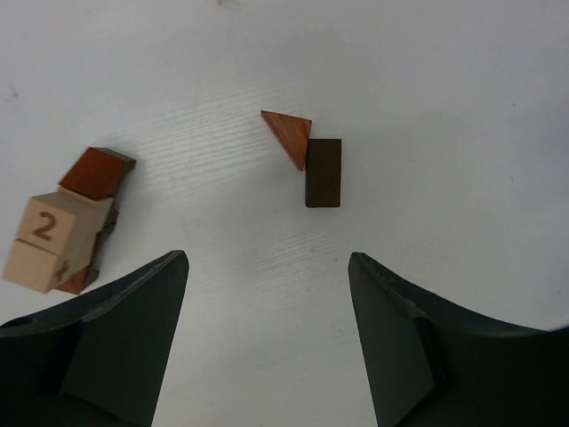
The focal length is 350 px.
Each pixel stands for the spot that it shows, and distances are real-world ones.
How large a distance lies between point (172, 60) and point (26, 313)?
26.7cm

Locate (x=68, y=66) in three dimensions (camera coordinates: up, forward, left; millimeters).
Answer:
(127, 285, 177)

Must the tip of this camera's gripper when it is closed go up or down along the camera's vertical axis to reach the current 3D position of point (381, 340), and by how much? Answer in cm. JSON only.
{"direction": "down", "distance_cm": 1.9}

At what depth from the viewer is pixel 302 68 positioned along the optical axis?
29.7cm

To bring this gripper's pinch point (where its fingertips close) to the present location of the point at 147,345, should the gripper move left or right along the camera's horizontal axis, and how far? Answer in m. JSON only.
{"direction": "left", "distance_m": 0.036}

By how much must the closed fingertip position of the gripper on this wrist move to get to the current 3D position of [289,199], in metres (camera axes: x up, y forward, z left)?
(0.035, 0.167, -0.013)

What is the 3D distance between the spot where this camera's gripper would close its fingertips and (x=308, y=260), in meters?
0.183

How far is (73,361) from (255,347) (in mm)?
289

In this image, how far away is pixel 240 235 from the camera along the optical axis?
32.0 cm

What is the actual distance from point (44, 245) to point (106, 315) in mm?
179

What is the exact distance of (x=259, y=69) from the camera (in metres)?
0.295

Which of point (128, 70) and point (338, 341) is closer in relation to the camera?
point (128, 70)

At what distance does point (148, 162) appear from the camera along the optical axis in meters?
0.303

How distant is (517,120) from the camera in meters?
0.316

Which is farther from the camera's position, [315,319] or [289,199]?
[315,319]

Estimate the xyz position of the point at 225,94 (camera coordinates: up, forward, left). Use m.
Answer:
(0.107, 0.297, 0.048)

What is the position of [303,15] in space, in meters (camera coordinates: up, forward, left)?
(0.171, 0.290, -0.019)

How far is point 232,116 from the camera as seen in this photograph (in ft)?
0.987

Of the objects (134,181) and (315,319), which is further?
(315,319)

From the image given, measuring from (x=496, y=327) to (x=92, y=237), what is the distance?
0.894 feet

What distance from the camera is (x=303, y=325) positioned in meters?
0.340

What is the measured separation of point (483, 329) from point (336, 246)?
261mm

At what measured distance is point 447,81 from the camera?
306 millimetres

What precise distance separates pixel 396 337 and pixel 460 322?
2.1cm

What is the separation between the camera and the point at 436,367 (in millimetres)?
68
